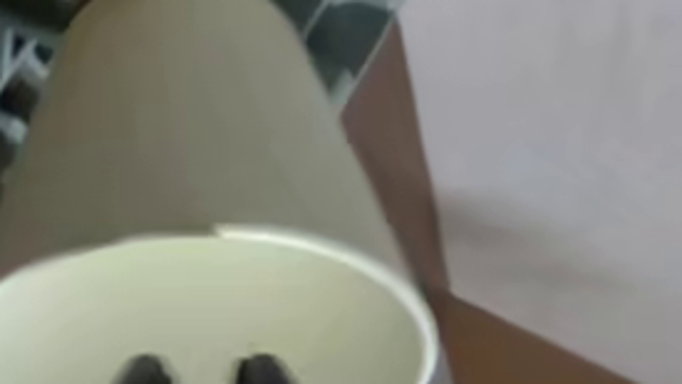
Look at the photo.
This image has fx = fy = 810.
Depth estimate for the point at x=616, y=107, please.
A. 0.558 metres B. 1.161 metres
A
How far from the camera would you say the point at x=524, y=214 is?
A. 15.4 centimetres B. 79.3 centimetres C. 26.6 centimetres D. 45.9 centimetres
B
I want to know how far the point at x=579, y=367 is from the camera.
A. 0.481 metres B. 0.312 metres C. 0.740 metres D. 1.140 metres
D
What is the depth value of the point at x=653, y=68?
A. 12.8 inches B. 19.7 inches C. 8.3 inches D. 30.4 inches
B
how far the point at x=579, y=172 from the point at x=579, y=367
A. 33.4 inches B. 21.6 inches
B
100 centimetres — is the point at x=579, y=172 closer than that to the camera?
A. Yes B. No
A
